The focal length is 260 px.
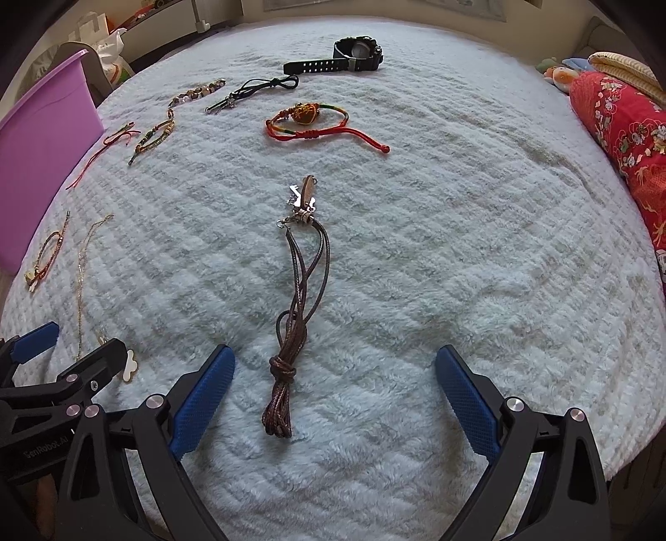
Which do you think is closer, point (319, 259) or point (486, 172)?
point (319, 259)

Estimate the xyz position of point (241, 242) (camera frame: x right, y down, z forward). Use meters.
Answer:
(-0.050, -0.022, 0.129)

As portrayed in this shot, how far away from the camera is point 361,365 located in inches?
4.08

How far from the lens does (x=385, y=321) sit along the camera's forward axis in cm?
11.1

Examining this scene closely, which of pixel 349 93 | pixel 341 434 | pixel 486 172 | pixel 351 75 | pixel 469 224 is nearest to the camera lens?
pixel 341 434

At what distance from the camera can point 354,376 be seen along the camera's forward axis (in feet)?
0.334

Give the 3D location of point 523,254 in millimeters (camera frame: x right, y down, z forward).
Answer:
(117, -18, 126)

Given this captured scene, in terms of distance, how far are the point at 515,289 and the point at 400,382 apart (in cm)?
8.4

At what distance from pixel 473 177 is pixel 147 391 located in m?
0.241

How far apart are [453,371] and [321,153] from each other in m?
0.153

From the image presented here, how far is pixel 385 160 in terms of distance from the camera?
0.157 m

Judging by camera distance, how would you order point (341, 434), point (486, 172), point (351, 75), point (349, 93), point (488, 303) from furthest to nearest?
1. point (351, 75)
2. point (349, 93)
3. point (486, 172)
4. point (488, 303)
5. point (341, 434)

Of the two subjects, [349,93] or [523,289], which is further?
[349,93]

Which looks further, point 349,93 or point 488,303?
point 349,93

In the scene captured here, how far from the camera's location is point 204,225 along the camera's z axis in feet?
0.444

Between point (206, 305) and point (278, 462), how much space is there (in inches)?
3.17

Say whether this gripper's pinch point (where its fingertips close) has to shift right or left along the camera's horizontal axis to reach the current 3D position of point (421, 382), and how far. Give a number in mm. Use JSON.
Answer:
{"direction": "right", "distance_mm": 36}

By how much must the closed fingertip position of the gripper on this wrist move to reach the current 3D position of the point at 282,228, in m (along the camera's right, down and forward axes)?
(-0.029, -0.066, 0.003)

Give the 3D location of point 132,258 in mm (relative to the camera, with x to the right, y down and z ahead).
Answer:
(-131, -17, 128)

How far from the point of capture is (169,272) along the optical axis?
0.123m

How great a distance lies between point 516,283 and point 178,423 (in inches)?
6.59

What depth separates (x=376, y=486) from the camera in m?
0.081

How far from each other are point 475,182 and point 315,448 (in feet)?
0.609

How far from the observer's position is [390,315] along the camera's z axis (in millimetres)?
113

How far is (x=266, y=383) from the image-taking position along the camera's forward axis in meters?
0.100

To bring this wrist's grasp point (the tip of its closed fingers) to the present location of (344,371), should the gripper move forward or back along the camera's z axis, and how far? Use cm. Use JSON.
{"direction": "back", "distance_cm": 2.7}

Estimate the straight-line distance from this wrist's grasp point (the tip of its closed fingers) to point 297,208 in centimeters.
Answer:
8.2
